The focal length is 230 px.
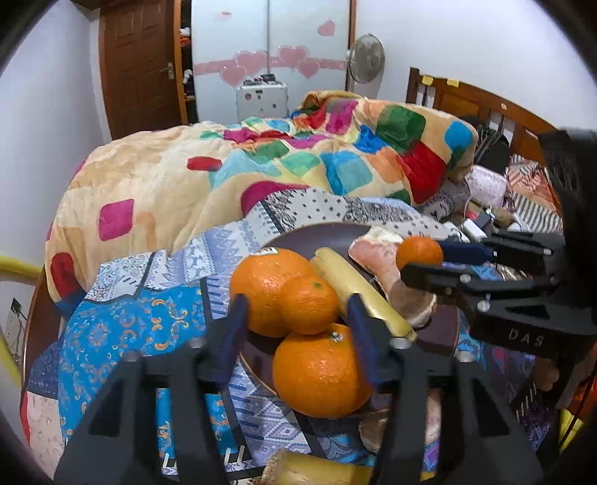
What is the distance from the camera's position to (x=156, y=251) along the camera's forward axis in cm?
33.1

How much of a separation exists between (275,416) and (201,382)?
97mm

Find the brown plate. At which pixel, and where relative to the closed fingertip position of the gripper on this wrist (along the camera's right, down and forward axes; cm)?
(328, 232), offset (3.2, -4.3, 11.9)

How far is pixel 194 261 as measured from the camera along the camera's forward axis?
31.8 centimetres

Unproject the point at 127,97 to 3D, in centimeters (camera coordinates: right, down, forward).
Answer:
(-176.1, -146.7, 149.2)

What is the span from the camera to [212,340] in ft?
0.259

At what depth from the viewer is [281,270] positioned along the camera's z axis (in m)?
0.149

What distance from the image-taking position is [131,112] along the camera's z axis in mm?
1619

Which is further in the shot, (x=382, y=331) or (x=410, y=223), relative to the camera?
(x=410, y=223)

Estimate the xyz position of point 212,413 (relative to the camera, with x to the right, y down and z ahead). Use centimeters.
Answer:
(-6.2, 12.4, 12.1)

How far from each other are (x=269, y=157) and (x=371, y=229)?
15.22 inches

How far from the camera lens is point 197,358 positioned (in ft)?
0.227

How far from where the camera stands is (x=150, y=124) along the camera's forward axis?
5.893ft

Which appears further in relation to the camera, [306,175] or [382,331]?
[306,175]

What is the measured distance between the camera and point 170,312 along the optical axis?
18.3 centimetres

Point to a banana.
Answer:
[360, 289]

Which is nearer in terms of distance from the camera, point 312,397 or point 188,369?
point 188,369

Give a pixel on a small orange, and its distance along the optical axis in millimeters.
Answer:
(309,305), 111 millimeters

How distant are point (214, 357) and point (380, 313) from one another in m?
0.113

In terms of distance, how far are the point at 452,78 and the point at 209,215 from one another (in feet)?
5.127
